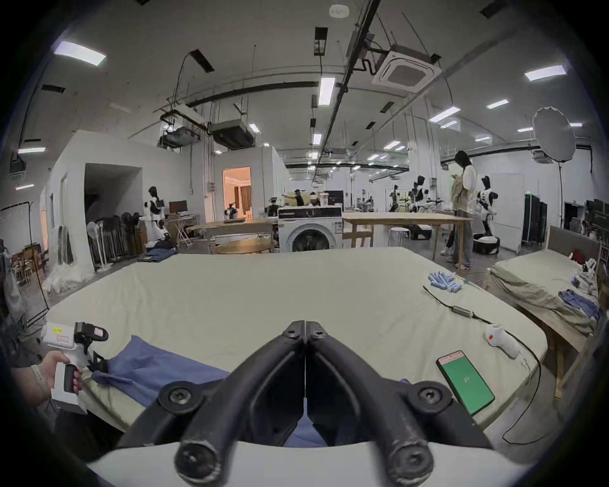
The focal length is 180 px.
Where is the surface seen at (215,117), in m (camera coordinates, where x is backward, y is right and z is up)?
(-4.914, -3.198, 4.544)

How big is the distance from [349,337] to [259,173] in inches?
258.88

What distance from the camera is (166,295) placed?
1.869ft

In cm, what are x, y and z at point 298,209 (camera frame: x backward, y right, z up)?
(-158.3, -5.0, 30.5)

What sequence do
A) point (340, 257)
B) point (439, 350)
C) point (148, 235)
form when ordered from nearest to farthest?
point (439, 350) → point (340, 257) → point (148, 235)

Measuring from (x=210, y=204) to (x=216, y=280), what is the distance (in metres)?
6.205

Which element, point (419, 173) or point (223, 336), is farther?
point (419, 173)

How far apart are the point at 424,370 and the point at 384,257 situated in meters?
0.800

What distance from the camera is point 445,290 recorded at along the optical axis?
21.70 inches

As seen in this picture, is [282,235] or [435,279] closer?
[435,279]

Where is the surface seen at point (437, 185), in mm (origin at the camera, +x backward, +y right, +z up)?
(-5188, 4823, 2099)

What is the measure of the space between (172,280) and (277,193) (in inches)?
252.02

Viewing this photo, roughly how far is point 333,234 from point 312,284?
99.6 cm

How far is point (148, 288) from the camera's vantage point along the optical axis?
602 mm

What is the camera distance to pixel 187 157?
5.090m

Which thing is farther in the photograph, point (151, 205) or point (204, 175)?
point (204, 175)

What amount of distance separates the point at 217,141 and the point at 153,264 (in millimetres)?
5512

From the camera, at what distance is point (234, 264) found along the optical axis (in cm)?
96.7

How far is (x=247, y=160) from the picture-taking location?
5.972 m

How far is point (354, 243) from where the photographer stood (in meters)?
1.722

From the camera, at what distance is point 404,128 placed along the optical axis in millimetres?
5634

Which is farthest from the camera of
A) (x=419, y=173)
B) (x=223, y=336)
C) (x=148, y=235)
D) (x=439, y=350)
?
(x=419, y=173)

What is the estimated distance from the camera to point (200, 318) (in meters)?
0.456
